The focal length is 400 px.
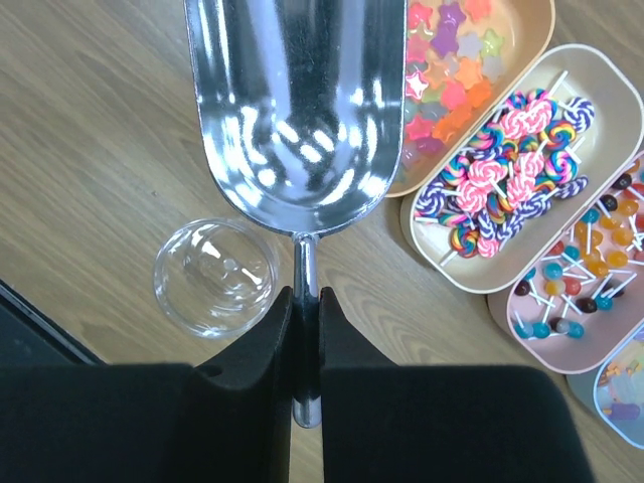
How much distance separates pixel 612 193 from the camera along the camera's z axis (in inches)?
12.70

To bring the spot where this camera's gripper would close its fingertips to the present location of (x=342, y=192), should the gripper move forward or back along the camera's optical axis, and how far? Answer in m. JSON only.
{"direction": "back", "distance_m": 0.025}

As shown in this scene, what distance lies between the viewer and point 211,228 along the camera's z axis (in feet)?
1.05

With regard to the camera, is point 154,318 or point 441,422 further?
point 154,318

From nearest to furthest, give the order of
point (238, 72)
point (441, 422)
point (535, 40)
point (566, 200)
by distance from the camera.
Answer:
point (441, 422) → point (238, 72) → point (535, 40) → point (566, 200)

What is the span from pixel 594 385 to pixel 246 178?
13.12 inches

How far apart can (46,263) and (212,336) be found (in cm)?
14.6

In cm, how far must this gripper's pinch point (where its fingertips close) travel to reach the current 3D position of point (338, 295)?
18.7

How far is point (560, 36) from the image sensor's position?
312 mm

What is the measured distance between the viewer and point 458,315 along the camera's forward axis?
34.2cm

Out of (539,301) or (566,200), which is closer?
(566,200)

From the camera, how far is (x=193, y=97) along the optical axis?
0.999ft

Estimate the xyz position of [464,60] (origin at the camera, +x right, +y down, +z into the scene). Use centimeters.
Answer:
(10.7, -14.1, 30.1)

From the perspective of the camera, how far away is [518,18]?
296 mm

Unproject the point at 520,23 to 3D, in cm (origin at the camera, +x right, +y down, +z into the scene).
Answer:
(14.8, -16.7, 29.6)

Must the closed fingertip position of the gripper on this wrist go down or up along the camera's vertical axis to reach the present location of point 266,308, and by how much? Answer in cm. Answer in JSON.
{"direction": "down", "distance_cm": 3.5}

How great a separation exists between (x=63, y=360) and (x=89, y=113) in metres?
0.20

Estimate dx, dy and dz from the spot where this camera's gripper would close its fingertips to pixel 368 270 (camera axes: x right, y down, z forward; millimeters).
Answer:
(43, 3, 183)

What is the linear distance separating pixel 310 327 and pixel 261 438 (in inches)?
2.00

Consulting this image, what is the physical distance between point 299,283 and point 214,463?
8.2 cm

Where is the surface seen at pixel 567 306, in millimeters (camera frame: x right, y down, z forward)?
(206, 53, 333)

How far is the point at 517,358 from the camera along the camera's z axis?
0.35 metres

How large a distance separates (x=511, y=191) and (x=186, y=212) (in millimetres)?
254

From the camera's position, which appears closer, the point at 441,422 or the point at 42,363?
the point at 441,422

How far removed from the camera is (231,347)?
0.295ft

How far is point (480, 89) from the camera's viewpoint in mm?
302

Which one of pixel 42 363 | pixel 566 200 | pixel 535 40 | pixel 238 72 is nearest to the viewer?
pixel 238 72
